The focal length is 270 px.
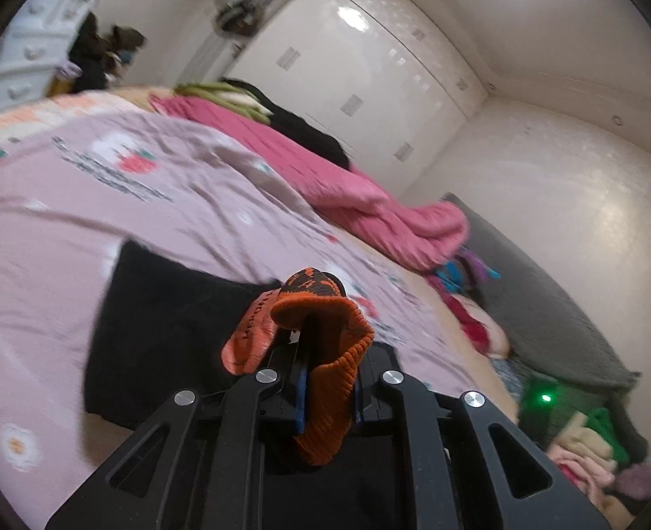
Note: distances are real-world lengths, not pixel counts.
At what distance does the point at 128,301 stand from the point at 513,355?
5.389 feet

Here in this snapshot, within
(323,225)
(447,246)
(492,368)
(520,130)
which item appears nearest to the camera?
(323,225)

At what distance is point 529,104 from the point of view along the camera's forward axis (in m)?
1.821

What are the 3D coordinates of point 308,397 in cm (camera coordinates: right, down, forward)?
(-0.6, 4.5, 8.2)

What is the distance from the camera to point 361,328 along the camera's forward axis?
82 millimetres

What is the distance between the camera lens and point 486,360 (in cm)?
104.6

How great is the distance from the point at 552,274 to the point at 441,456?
197.8cm

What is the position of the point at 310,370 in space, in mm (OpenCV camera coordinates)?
(-5, 37, 87)

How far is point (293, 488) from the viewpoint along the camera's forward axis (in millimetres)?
169

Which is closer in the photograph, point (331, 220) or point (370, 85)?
point (331, 220)

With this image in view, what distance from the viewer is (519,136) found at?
1872mm

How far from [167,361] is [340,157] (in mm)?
1144

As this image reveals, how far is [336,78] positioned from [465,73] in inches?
62.06

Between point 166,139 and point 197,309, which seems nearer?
point 197,309

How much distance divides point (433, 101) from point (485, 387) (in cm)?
283.0

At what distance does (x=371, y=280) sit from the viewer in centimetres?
75.6

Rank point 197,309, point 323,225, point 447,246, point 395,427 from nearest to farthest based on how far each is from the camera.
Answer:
point 395,427, point 197,309, point 323,225, point 447,246

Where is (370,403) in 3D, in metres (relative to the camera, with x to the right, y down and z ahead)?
(0.013, 0.040, 0.069)

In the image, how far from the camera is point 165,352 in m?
0.188

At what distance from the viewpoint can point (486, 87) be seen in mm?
2225

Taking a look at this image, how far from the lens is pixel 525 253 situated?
58.89 inches

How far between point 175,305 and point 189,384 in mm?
86

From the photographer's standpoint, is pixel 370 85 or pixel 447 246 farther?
pixel 370 85
